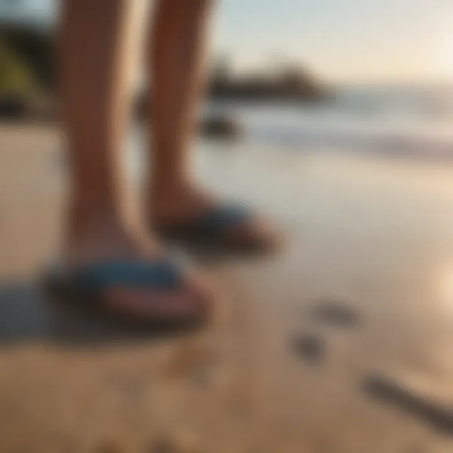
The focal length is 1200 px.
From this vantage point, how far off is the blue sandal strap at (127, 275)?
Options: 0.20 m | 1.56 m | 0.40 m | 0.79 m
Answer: 1.56 m
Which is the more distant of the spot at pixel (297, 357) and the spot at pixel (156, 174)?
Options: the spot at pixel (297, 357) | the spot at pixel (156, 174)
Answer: the spot at pixel (156, 174)
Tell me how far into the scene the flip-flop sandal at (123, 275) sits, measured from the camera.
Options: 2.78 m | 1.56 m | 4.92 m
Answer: 1.56 m
